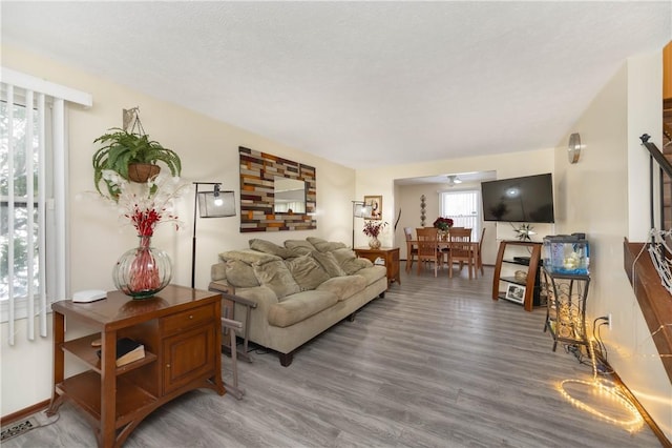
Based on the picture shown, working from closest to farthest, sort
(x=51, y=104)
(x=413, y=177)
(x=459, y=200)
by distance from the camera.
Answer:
(x=51, y=104)
(x=413, y=177)
(x=459, y=200)

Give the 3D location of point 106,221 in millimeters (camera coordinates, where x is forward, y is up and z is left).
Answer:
(2088, 20, 1741)

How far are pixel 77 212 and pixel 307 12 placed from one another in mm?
2036

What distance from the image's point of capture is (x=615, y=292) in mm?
2055

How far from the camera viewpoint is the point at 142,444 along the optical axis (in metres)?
1.47

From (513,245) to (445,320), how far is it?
6.47 feet

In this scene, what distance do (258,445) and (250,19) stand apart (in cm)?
229

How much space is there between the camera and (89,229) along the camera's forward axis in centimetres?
200

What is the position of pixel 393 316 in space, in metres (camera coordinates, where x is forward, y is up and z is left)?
(3.44, -1.15, -0.72)

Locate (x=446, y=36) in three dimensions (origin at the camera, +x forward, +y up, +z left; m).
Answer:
(1.63, 1.11, -0.66)

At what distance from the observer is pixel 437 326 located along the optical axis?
10.1 ft

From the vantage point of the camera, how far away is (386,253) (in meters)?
4.59

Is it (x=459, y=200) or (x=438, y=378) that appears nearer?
(x=438, y=378)

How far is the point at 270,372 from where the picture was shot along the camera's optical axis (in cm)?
218

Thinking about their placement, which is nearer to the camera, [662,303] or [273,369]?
[662,303]

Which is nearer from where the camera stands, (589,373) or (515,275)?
(589,373)

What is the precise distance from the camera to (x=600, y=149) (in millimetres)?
2379

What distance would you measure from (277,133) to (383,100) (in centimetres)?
144

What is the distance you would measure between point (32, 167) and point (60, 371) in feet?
4.22

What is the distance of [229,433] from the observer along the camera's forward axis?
5.08 ft

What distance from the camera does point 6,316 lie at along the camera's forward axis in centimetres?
166

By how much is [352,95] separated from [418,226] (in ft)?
20.6

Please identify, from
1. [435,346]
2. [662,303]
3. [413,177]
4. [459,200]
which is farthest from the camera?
[459,200]
